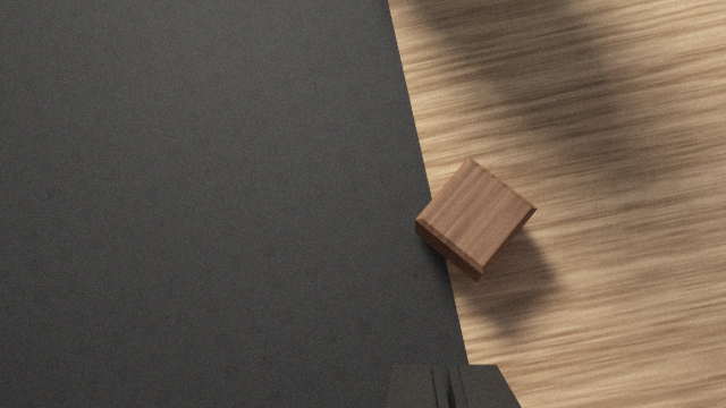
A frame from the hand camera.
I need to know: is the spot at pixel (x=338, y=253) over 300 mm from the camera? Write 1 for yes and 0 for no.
0
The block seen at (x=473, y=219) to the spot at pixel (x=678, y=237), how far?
About 62 mm, straight-line.
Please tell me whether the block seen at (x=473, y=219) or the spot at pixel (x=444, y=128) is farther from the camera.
The farther one is the spot at pixel (x=444, y=128).
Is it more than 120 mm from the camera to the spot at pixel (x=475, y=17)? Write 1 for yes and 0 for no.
1
